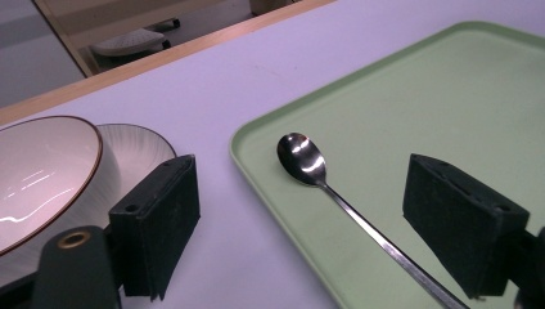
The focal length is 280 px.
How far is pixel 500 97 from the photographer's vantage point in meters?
0.275

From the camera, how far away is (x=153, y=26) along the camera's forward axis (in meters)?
1.884

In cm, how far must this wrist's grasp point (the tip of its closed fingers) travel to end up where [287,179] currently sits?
11.9

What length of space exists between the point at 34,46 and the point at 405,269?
4.543ft

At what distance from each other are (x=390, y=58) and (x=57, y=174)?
349 millimetres

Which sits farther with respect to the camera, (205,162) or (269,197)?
(205,162)

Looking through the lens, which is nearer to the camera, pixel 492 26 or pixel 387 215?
pixel 387 215

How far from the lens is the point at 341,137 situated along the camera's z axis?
0.259 meters

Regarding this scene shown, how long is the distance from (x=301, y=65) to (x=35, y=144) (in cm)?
28.0

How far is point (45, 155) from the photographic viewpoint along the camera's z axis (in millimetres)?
204

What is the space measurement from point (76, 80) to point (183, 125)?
3.877ft

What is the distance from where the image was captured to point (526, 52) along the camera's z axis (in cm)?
32.0

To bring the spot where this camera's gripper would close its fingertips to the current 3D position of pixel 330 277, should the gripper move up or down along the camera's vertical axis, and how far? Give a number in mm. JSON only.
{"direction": "down", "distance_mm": 70}

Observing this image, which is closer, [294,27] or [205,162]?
[205,162]

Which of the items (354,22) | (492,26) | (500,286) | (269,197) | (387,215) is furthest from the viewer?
(354,22)

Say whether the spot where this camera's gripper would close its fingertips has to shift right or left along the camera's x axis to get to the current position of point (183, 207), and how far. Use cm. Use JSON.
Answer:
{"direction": "left", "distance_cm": 3.7}

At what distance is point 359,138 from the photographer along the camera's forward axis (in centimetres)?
25.6

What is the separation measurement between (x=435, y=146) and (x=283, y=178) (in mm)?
135

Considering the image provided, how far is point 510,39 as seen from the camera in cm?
33.7

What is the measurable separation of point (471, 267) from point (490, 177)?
0.613ft

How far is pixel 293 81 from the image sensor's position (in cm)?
33.1

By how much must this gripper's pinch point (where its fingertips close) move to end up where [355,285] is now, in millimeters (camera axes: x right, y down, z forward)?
(42, 73, 59)

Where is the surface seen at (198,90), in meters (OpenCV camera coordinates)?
(-0.090, -0.077, 0.338)

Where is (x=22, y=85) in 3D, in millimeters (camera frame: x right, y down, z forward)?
(-968, -267, 1071)

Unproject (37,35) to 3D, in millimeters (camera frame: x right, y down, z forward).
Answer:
(-870, -441, 1025)

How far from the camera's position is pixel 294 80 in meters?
0.332

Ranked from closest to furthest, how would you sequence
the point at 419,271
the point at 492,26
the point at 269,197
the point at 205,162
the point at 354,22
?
the point at 419,271 → the point at 269,197 → the point at 205,162 → the point at 492,26 → the point at 354,22
